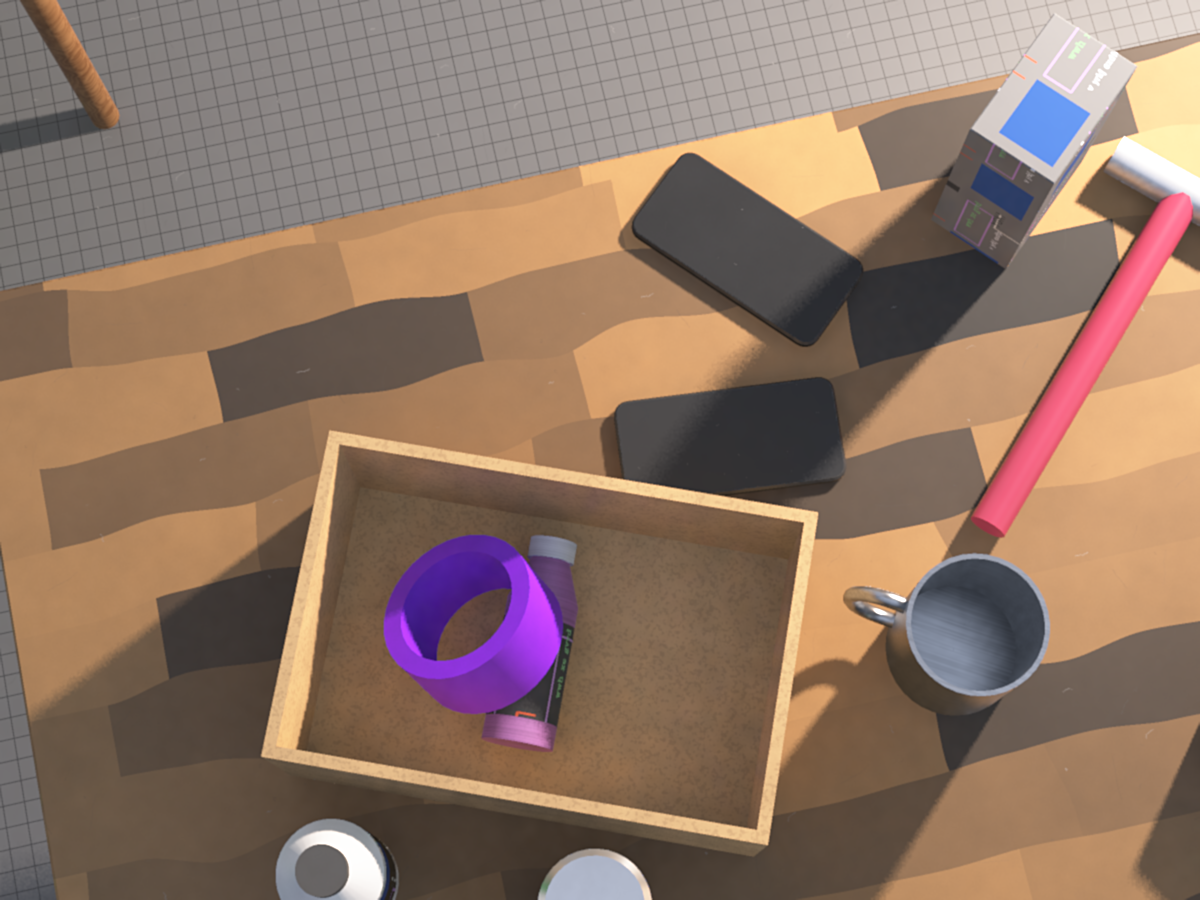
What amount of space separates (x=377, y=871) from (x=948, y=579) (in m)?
0.405

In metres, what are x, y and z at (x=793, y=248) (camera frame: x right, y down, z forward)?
(0.131, -0.136, 1.444)

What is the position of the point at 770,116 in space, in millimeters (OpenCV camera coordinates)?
(169, -331, 2121)

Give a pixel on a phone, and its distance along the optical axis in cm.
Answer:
(747, 249), 144.4 cm

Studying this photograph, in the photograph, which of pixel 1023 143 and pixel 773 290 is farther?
pixel 773 290

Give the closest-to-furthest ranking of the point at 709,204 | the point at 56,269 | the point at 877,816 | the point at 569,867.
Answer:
the point at 569,867 → the point at 877,816 → the point at 709,204 → the point at 56,269

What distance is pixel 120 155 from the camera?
6.932 ft

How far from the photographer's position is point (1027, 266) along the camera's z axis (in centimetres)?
145.0

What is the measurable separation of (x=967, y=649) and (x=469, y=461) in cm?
35.1

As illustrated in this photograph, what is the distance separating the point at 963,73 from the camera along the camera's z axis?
2.132 m

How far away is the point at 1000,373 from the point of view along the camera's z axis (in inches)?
56.36

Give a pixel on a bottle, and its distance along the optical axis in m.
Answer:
(336,864), 1.224 m

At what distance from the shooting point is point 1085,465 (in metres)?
1.416

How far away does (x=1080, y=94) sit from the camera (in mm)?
1307

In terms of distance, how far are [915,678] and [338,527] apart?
372 millimetres

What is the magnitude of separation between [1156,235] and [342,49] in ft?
3.229

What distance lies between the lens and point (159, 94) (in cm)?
212.8

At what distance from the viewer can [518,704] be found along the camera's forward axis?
1330 millimetres

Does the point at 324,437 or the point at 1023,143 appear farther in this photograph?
the point at 324,437
